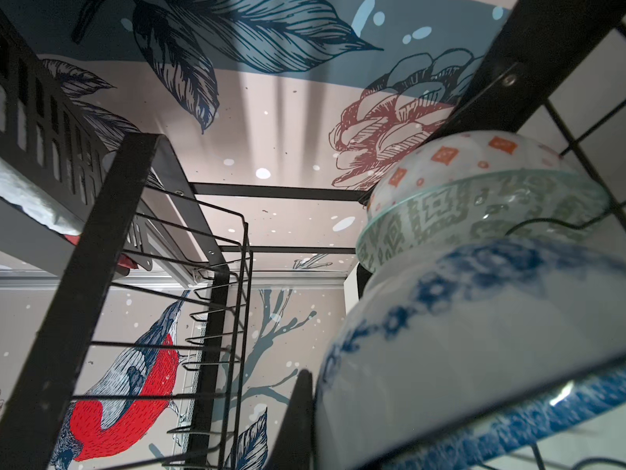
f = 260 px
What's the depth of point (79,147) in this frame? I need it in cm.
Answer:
23.4 centimeters
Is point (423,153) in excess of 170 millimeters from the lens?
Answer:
no
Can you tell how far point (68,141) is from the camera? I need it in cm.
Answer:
21.8 centimeters
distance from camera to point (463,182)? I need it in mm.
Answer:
103 millimeters
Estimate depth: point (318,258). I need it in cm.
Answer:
68.5 centimeters
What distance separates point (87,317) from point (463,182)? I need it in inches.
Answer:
5.9 inches
